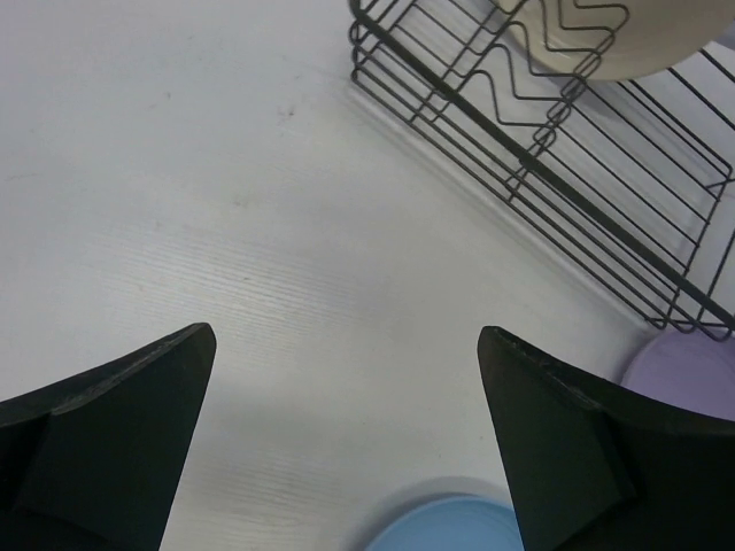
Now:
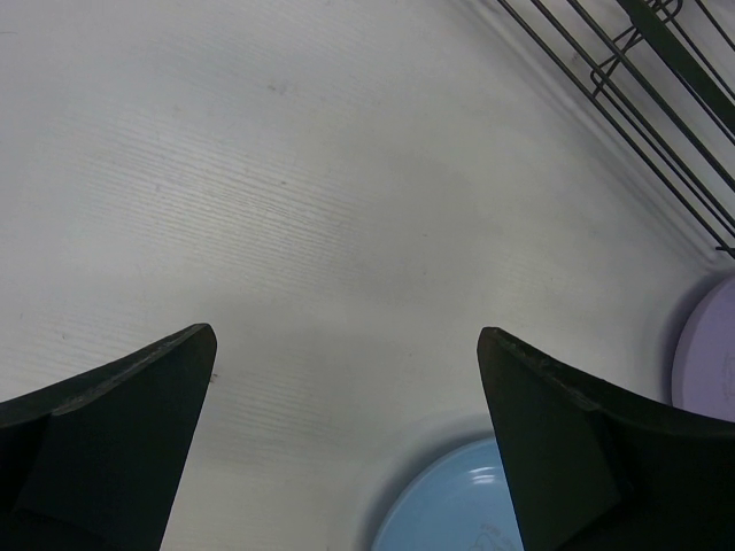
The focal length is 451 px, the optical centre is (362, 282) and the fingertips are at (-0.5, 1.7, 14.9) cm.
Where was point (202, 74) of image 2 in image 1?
[179, 195]
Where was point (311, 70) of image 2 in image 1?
[269, 187]
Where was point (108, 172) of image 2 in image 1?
[100, 278]
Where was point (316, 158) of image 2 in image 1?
[274, 257]
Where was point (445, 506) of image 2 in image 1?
out of view
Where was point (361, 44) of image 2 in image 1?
[310, 164]
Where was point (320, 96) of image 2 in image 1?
[277, 207]
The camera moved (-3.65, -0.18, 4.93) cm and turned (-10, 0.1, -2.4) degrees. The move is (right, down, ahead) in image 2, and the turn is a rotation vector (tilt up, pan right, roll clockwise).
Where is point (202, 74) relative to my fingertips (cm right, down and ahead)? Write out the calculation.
Match in image 1: (179, 195)
Lens distortion: small
Corrected for the turn = (179, 195) rotated by (10, -0.1, 2.4) degrees = (174, 101)
Parallax in x = 174 - 202 = -28 px
Pixels from centre = 174 - 362 = -188 px
Depth = (focal length × move right - pixels from centre × move ahead) / parallax = (451 × (-3.65) - (-188) × 4.93) / (-28) = (-1646.15 - (-926.84)) / (-28) = -719.31 / (-28) = 25.7 cm
Right of the camera ≈ -9.3 cm
Down from the camera ≈ -12.1 cm
From the fingertips = (right, down, depth) - fingertips = (-9.3, -12.1, 25.7) - (-0.5, 1.7, 14.9) = (-8.8, -13.8, 10.8) cm
Is that point where the fingertips would close? no
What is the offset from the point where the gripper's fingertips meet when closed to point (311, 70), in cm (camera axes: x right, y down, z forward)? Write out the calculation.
Match in image 1: (269, 187)
Lens distortion: small
Corrected for the turn = (269, 187) rotated by (10, -0.1, 2.4) degrees = (269, 97)
Parallax in x = 269 - 311 = -42 px
Pixels from centre = 269 - 362 = -93 px
Depth = (focal length × move right - pixels from centre × move ahead) / parallax = (451 × (-3.65) - (-93) × 4.93) / (-42) = (-1646.15 - (-458.49)) / (-42) = -1187.66 / (-42) = 28.3 cm
Right of the camera ≈ -3.2 cm
Down from the camera ≈ -13.5 cm
From the fingertips = (right, down, depth) - fingertips = (-3.2, -13.5, 28.3) - (-0.5, 1.7, 14.9) = (-2.7, -15.2, 13.4) cm
Is that point where the fingertips would close? no
